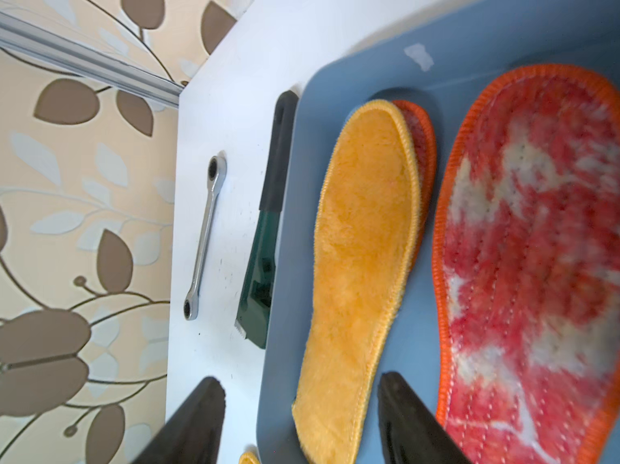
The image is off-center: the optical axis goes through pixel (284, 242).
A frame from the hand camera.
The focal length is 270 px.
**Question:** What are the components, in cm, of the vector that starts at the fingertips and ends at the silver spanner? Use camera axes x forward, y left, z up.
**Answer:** (25.0, 9.9, 13.6)

